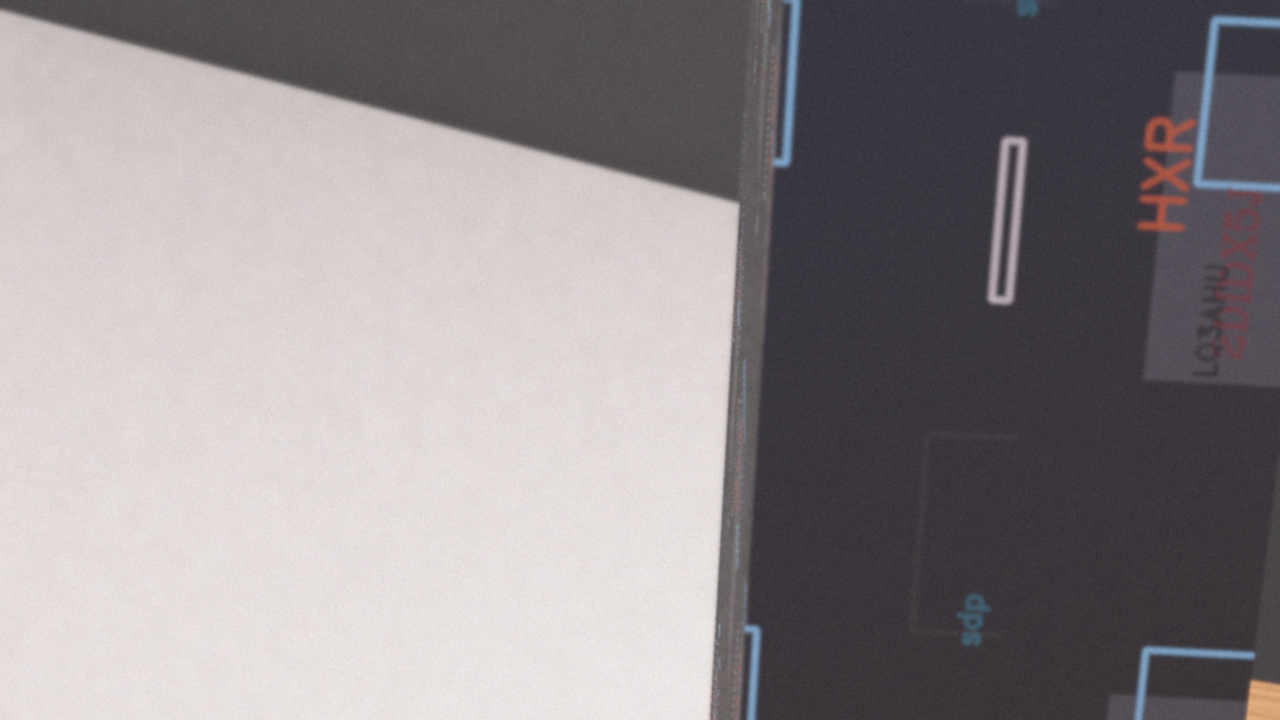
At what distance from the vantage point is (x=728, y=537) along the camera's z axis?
471mm

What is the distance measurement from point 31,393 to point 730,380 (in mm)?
2580

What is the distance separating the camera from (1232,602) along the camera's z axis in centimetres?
34.4

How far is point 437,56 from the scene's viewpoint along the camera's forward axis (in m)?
3.85

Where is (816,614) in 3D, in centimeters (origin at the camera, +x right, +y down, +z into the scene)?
(1.8, 2.7, 34.6)

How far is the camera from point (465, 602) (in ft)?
8.73

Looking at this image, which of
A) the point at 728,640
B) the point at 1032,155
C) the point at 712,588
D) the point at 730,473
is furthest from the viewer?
the point at 712,588

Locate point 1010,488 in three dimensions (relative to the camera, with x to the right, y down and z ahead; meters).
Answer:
(0.038, 0.013, 0.341)

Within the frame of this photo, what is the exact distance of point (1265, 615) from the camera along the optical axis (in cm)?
107.4

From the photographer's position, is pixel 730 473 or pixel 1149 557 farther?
pixel 730 473

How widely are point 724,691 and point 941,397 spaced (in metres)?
0.11

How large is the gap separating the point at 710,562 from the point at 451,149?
1147 mm

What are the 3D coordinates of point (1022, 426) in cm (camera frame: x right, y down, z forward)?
(3.9, 0.7, 33.8)

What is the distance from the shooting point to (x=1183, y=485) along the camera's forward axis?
13.38 inches

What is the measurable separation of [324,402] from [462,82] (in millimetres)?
870

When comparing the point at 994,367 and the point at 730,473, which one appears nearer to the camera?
the point at 994,367

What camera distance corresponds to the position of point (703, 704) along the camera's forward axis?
2.51 m

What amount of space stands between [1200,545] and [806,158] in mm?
59

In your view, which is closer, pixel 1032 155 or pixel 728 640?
pixel 1032 155

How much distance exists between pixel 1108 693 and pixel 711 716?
197mm

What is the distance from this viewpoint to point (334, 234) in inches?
137.57

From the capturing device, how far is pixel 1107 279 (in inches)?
13.08

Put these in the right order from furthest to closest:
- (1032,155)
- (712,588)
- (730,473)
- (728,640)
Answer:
(712,588), (730,473), (728,640), (1032,155)
